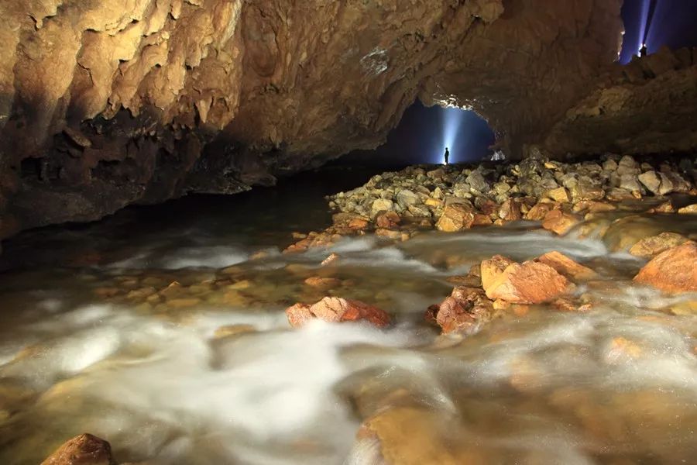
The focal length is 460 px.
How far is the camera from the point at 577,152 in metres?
11.4

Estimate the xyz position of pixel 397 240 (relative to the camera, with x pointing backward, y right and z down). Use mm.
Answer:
(-5961, 639, 106)

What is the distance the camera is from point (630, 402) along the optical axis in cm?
227

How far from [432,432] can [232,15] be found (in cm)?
632

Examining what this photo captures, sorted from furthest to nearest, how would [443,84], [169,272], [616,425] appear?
[443,84] > [169,272] > [616,425]

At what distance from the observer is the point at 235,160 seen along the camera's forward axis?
1132 centimetres

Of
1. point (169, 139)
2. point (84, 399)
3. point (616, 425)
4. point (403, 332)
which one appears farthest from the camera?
point (169, 139)

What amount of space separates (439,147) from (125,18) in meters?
30.3

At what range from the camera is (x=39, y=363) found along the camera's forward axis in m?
3.02

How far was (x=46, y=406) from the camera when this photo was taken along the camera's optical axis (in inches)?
100.0

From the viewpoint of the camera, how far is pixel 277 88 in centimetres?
955

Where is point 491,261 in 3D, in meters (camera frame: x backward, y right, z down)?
(-3.77, 1.17, 0.24)

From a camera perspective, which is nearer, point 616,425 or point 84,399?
point 616,425

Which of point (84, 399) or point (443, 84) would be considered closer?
point (84, 399)

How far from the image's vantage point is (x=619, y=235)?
15.3ft

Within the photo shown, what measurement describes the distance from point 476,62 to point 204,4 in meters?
8.66

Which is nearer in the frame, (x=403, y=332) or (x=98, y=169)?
(x=403, y=332)

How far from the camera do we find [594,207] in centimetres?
588

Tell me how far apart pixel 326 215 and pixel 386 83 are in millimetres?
6099

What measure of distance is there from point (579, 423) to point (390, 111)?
526 inches

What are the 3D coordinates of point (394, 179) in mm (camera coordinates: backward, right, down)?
(-10000, 1005, -1156)

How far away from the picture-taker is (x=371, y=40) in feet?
33.2

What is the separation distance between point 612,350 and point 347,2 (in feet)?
25.9
